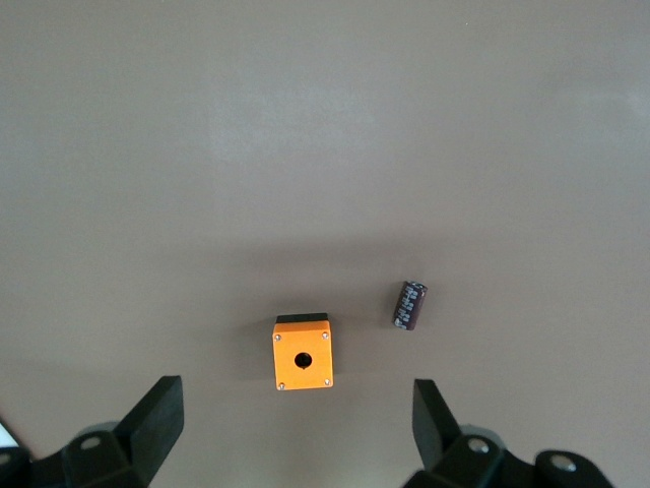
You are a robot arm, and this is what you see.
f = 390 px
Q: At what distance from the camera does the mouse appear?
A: not in this picture
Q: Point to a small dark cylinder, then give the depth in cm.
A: (x=409, y=304), 52 cm
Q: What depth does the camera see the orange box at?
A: about 51 cm
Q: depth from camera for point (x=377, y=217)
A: about 53 cm
